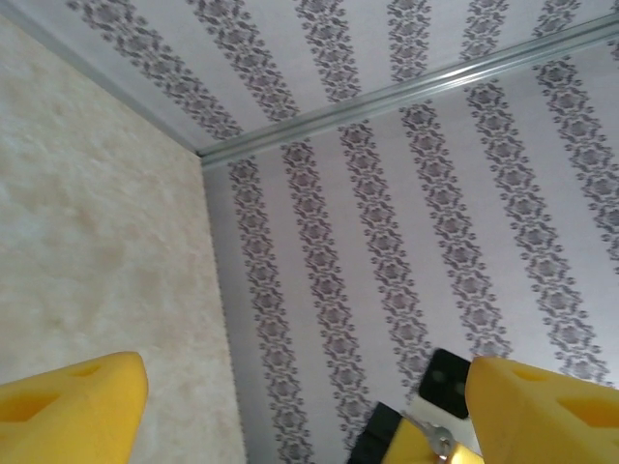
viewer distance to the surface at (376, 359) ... 732 mm
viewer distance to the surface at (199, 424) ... 579 mm
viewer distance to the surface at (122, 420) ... 84 mm
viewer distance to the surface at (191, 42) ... 581 mm
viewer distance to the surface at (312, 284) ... 791 mm
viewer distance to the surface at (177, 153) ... 741 mm
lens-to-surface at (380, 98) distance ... 805 mm
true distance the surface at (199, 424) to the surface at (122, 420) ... 567 mm
